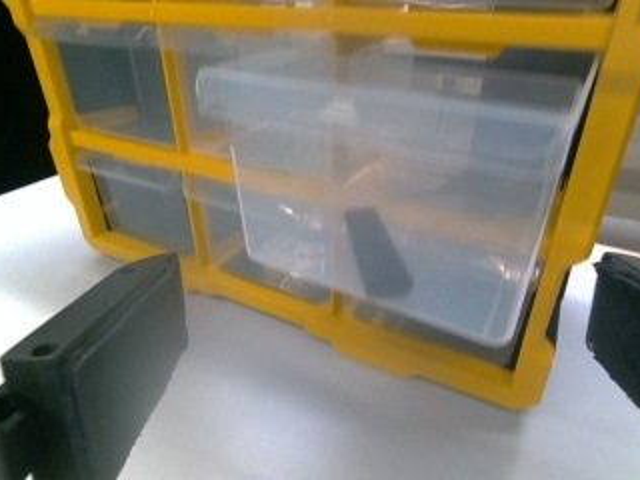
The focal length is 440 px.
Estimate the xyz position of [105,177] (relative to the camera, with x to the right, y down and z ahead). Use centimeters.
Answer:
(-18.1, -5.3, 37.9)

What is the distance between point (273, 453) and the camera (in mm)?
243

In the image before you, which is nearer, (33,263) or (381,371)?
(381,371)

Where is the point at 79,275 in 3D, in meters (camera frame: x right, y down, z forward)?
(-0.212, 0.031, 0.397)

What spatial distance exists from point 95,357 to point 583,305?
1.205ft

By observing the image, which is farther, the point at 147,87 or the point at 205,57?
the point at 147,87

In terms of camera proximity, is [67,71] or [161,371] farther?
[67,71]

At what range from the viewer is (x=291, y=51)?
230 millimetres

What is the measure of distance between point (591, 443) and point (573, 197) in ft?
0.495

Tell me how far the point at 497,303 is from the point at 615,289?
70mm

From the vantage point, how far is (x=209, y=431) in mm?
257

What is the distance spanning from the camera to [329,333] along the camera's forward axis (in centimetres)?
30.2

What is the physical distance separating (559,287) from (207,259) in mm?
254

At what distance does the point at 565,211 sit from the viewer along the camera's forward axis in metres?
0.189

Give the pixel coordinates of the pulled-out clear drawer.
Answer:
[375, 231]

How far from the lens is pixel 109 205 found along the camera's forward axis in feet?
1.301

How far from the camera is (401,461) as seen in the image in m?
0.235

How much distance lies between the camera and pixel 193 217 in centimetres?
33.3
